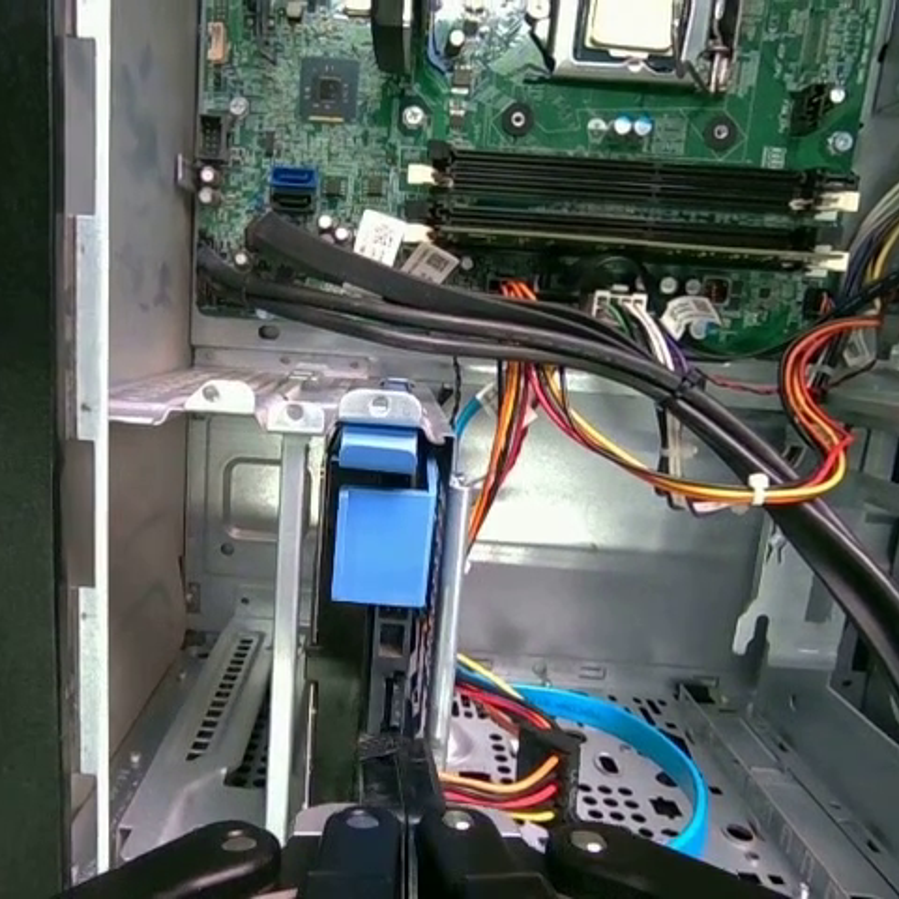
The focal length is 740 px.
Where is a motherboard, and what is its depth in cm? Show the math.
Position in the image: (570, 145)
Edge pixels: (195, 177), (853, 177)
Apparent size = 853 − 195 = 658 px
Real size ≈ 23.9 cm
Distance = focal length × real size / apparent size = 740 × 23.9 / 658 = 26.9 cm
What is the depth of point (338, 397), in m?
0.18
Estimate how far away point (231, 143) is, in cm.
28.1
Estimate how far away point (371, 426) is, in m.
0.16
